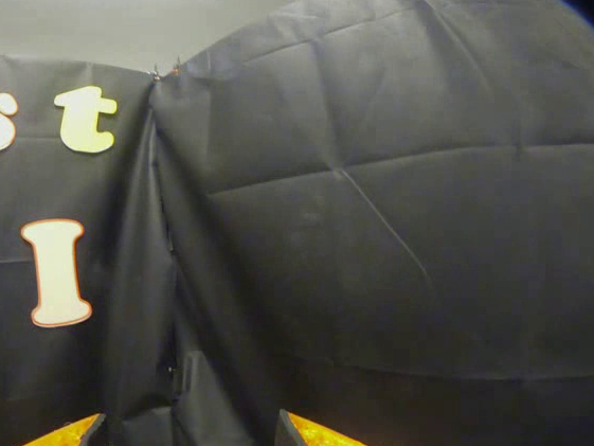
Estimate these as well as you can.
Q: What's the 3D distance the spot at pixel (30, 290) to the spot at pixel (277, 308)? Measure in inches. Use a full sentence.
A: The spot at pixel (277, 308) lies at a distance from the spot at pixel (30, 290) of about 23.0 in.
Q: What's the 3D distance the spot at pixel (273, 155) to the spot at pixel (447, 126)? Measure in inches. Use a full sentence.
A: The spot at pixel (447, 126) lies at a distance from the spot at pixel (273, 155) of about 13.3 in.
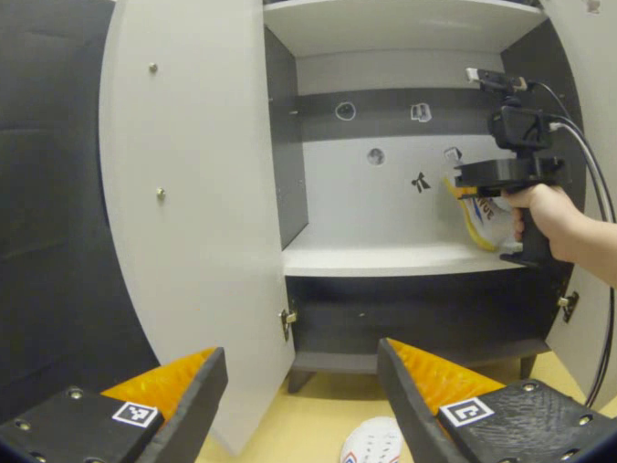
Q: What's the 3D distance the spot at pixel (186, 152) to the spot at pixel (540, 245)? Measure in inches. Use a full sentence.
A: The spot at pixel (540, 245) lies at a distance from the spot at pixel (186, 152) of about 14.3 in.
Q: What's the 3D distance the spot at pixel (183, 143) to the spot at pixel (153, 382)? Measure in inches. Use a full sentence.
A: The spot at pixel (153, 382) lies at a distance from the spot at pixel (183, 143) of about 7.2 in.
